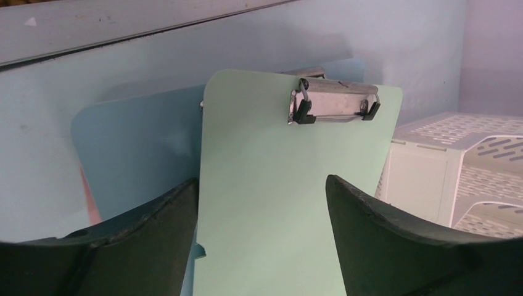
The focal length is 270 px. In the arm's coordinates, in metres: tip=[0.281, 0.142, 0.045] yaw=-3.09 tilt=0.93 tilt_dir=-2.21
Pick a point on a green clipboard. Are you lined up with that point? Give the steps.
Green clipboard: pixel (259, 129)
Where the gripper would land if it went straight down: (245, 174)
Error right in the picture: about 0.007 m
Error up in the picture: about 0.027 m
Picture right, in the arm's axes = (cos(yaw), sin(yaw)) = (cos(-3.09), sin(-3.09)) = (-0.999, -0.052)
Picture up, in the arm's axes = (-sin(yaw), cos(yaw)) = (0.052, -0.999)
Move = error right * picture right + error up * picture up = 0.007 * (-0.999, -0.052) + 0.027 * (0.052, -0.999) = (-0.006, -0.027) m
New position = tip + move = (0.281, 0.142) + (-0.006, -0.027) = (0.275, 0.115) m
Distance to move = sqrt((-0.006)^2 + (-0.027)^2) = 0.028 m
Lined up (within 0.02 m)? 0.028 >= 0.02, so no
